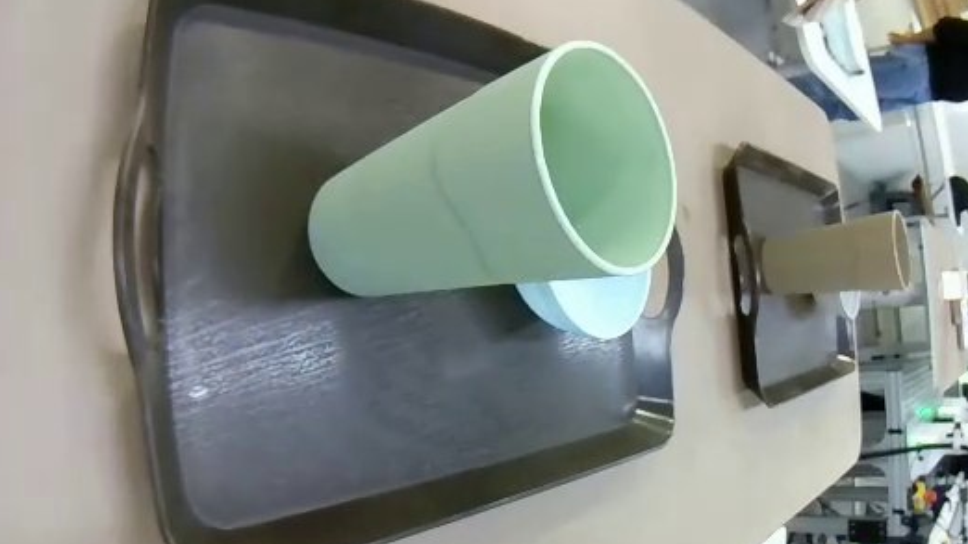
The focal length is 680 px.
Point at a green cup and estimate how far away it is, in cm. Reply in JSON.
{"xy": [494, 182], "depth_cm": 21.5}
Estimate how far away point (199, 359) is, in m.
0.26
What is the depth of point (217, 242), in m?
0.27
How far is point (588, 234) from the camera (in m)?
0.28
